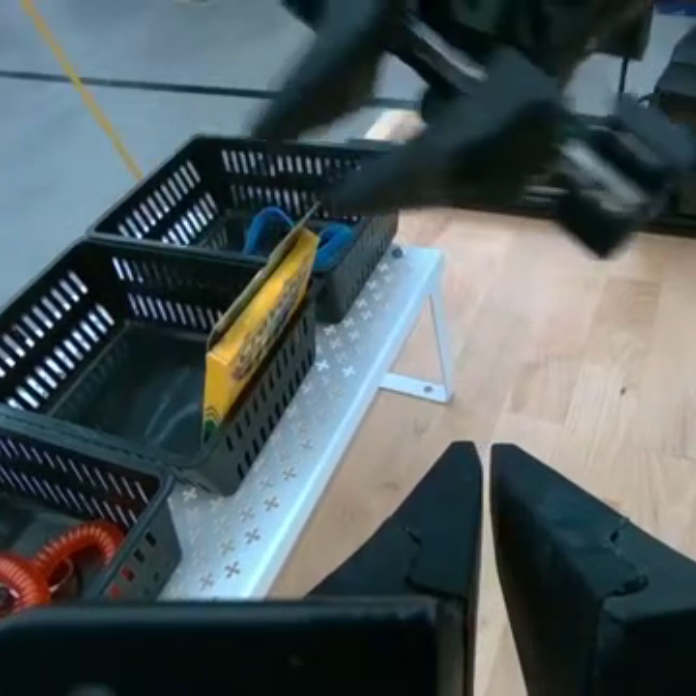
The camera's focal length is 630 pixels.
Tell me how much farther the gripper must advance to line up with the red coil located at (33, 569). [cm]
Roughly 11.1 cm.
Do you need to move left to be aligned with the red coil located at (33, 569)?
yes
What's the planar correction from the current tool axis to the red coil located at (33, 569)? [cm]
Left: 17.1 cm, then down: 11.4 cm.
